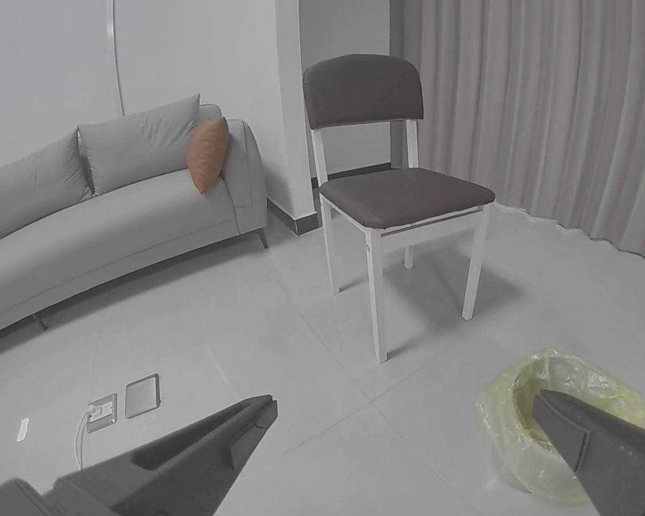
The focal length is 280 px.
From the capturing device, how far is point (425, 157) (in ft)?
6.873

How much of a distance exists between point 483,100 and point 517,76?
0.896 ft

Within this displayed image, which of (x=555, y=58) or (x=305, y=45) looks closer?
(x=555, y=58)

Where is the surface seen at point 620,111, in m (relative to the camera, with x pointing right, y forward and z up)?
(1.361, 0.760, 0.736)

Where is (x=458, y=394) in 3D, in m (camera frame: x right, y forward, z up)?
(0.336, 0.626, -0.358)

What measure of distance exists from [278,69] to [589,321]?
166.1 cm

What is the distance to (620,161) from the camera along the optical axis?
2.746 feet

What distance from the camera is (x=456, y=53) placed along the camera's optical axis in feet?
5.001

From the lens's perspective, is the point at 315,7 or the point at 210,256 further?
the point at 315,7

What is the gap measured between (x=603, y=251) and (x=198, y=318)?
1914 millimetres

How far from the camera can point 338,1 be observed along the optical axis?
168.9 cm

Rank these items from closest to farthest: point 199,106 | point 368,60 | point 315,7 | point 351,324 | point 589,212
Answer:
1. point 368,60
2. point 351,324
3. point 589,212
4. point 199,106
5. point 315,7

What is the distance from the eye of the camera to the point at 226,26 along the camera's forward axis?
140.2 centimetres

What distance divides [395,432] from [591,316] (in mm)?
809

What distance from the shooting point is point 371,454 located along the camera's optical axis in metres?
0.550

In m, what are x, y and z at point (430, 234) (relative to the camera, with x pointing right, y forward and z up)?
(0.250, 0.628, 0.056)

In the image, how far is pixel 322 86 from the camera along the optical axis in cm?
73.6

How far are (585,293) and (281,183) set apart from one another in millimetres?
1555

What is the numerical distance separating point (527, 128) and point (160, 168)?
210.0cm

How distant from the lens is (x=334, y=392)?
0.713 m

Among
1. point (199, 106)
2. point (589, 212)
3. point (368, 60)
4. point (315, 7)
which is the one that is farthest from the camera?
point (315, 7)

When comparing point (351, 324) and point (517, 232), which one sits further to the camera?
point (517, 232)

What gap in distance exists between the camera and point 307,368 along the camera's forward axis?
0.799m
